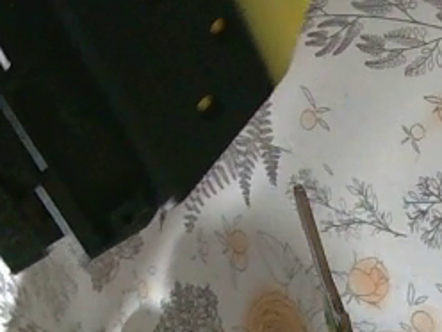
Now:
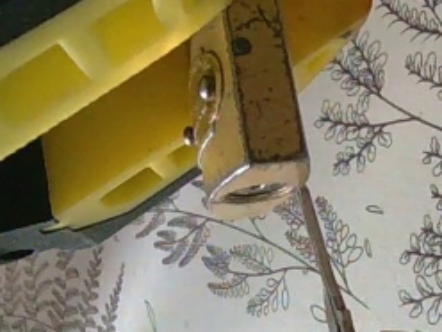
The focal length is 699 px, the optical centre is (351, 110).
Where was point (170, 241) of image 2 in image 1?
[322, 39]
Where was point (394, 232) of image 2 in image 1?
out of view
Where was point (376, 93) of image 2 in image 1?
out of view
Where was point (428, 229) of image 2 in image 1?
out of view
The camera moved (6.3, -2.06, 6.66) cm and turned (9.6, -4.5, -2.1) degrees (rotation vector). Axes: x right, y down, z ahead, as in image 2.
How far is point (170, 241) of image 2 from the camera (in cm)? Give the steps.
Same point in image 1: (322, 39)
Lens distortion: small
Corrected for the turn = (322, 39) rotated by (-9.6, 4.5, 2.1) degrees = (378, 156)
Parallax in x = 378 - 170 = 208 px
Pixels from centre = 378 - 351 = 27 px
Depth = (focal length · move right - pixels from centre · move ahead) / parallax = (699 · 6.3 - 27 · 6.66) / 208 = (4403.7 - 179.82) / 208 = 4223.88 / 208 = 20.3 cm
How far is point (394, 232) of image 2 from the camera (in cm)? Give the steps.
Same point in image 1: out of view, so can't triangulate
Depth by eye ≈ 14.1 cm
